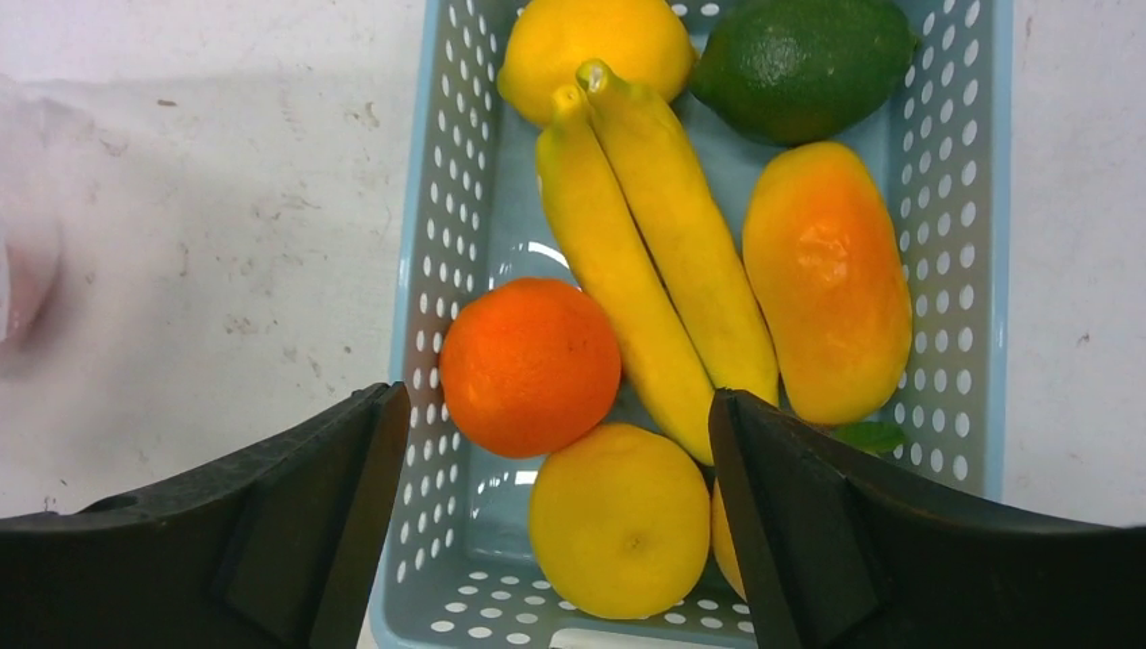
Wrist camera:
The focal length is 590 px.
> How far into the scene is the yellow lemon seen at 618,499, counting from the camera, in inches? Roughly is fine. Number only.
9
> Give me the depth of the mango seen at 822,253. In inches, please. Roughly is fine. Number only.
9
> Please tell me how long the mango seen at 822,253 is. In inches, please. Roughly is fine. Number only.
5
